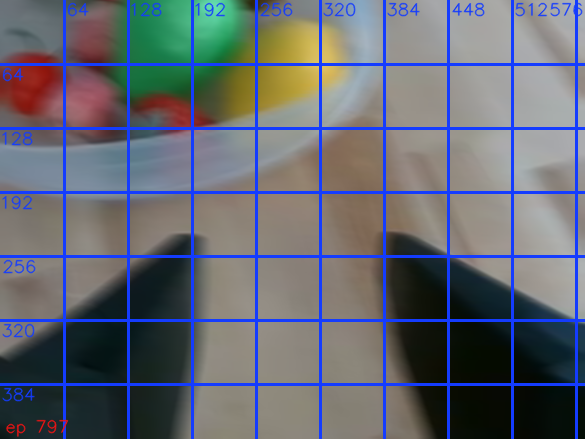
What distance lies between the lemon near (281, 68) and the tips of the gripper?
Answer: 11.8 cm
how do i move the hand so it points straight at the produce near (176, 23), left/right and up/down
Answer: 3.8 cm to the left / 3.1 cm up
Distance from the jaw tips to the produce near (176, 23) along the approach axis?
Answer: 12.0 cm
